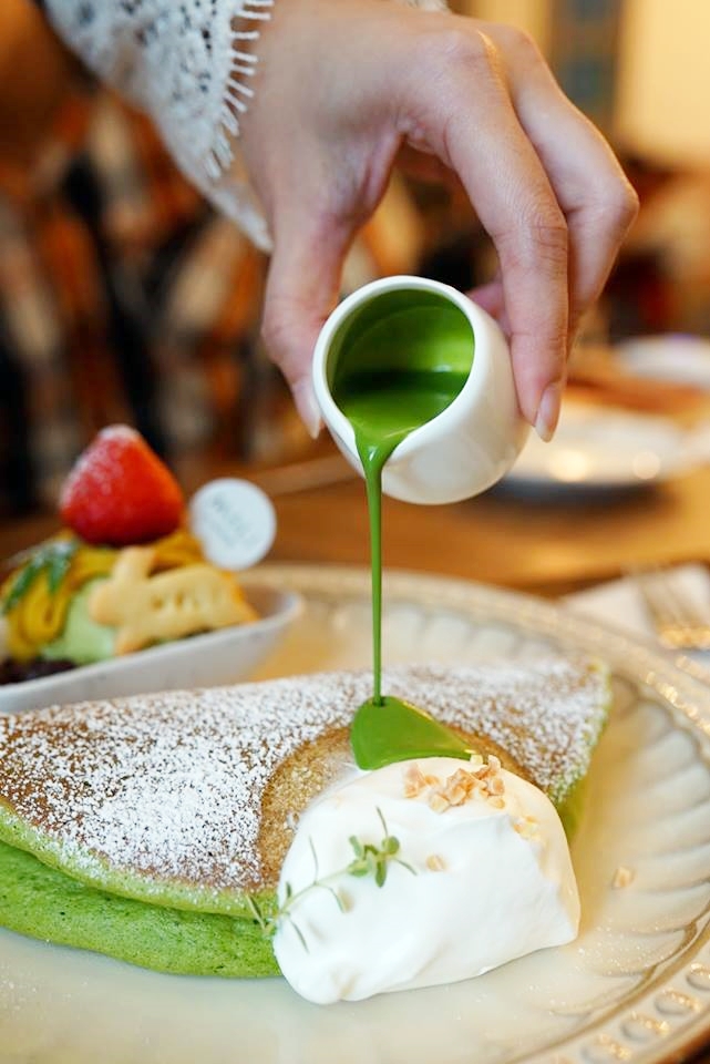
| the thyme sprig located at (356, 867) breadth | 1.7cm |
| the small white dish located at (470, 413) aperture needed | 5.3cm |
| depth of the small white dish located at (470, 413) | 37.3cm |
